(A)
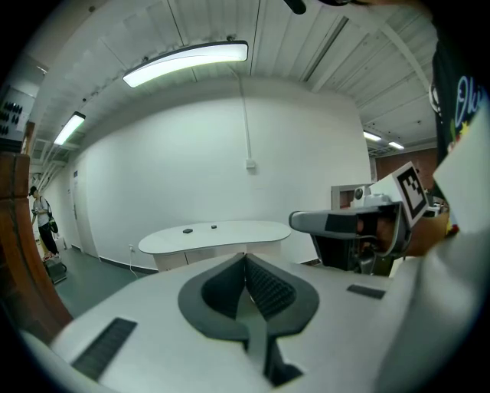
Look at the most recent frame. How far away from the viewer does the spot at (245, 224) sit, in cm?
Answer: 106.5 cm
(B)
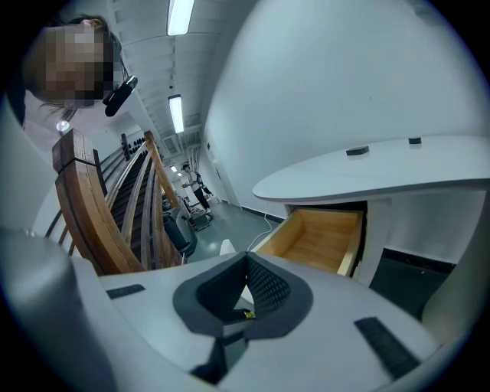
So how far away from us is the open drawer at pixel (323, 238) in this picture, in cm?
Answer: 35.2 cm
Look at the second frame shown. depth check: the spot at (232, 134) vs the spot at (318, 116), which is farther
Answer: the spot at (232, 134)
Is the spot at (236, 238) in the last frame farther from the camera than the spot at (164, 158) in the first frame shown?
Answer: yep
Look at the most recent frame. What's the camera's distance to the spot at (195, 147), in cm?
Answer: 377.6 cm
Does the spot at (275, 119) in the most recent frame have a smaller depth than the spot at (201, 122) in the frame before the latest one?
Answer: yep
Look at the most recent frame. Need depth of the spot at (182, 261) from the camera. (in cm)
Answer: 124.1 cm
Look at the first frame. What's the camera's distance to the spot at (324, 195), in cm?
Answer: 126.5 cm
